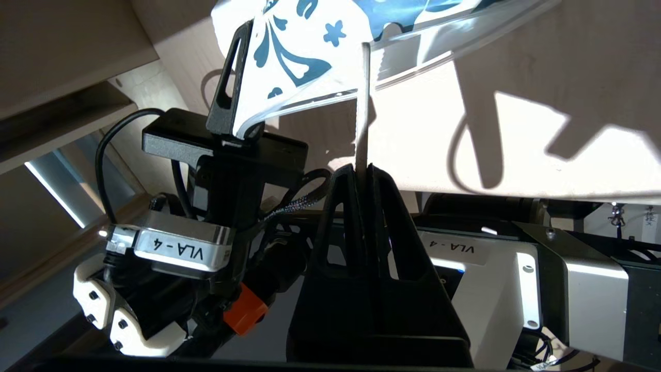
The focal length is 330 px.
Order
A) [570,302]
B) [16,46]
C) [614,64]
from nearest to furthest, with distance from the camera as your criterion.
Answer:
[614,64] → [16,46] → [570,302]

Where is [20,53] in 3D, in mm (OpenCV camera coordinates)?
(-294, -125, 311)

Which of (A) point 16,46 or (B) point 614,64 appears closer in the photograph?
(B) point 614,64

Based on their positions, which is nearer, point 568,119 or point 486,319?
point 568,119

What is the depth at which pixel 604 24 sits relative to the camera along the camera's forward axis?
0.519 feet

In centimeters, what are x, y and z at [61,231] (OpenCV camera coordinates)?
(-239.3, 38.5, 289.7)

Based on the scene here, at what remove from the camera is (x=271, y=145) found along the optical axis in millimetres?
250

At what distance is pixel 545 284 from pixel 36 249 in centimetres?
366.1

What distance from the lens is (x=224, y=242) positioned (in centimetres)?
18.0

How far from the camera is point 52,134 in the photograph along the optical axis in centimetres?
214.0

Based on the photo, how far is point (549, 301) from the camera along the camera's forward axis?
404 mm

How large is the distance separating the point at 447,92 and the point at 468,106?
0.017 meters

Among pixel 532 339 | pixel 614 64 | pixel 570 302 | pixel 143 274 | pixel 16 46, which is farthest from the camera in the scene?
pixel 532 339

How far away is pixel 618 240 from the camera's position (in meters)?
0.356

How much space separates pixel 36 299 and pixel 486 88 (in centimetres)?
349.8

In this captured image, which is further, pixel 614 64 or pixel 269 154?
pixel 269 154

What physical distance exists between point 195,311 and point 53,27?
1.022 ft

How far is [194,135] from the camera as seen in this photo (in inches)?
9.17

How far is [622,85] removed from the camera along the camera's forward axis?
0.169m

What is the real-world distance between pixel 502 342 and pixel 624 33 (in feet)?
1.087

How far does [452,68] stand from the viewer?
0.213 metres

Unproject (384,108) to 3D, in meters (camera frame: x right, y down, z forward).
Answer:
(0.040, -0.062, 0.263)
